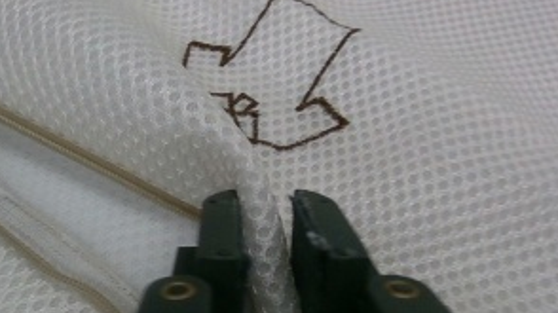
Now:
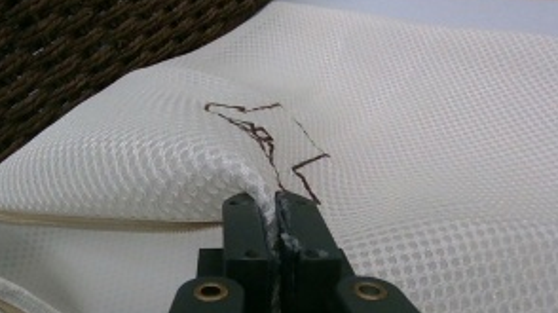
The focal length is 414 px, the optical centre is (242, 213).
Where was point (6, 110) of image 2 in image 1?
out of view
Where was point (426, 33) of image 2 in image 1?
out of view
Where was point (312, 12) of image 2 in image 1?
out of view
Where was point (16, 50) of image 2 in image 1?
out of view
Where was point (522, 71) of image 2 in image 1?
out of view
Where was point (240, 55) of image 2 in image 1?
out of view
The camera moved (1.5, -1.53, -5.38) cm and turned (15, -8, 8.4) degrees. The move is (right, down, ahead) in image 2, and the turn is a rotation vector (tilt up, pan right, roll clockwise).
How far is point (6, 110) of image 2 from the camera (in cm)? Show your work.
In image 1: out of view, so can't triangulate
Depth ≈ 22.3 cm
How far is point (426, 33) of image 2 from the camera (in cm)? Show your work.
In image 1: out of view, so can't triangulate
Depth ≈ 26.3 cm
